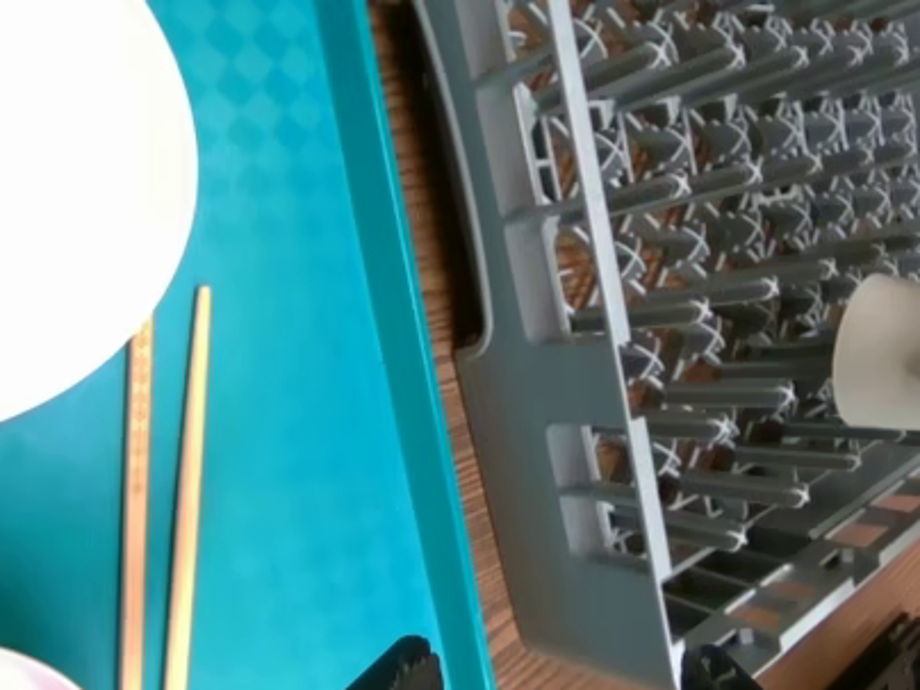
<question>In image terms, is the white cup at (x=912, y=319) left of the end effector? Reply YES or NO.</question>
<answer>NO</answer>
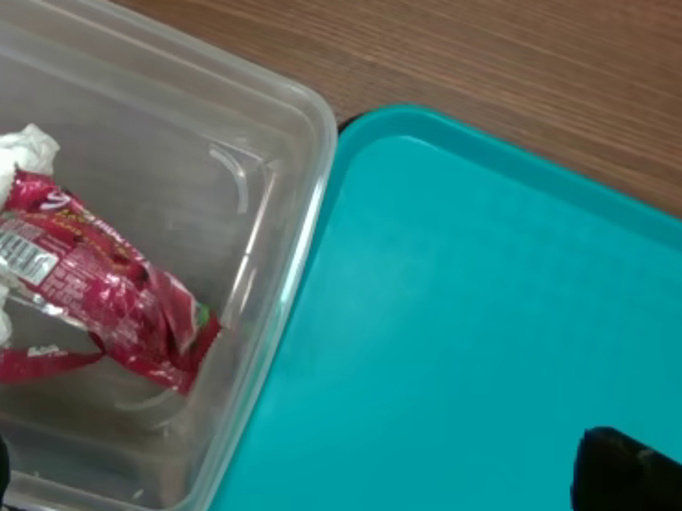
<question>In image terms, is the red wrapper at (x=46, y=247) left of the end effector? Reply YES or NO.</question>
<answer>YES</answer>
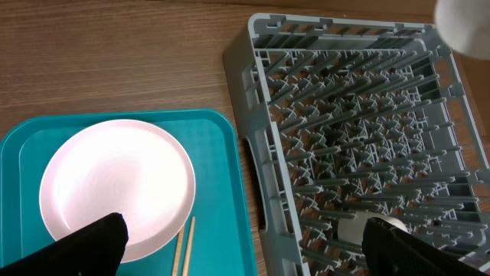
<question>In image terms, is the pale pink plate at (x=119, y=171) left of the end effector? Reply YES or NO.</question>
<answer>YES</answer>
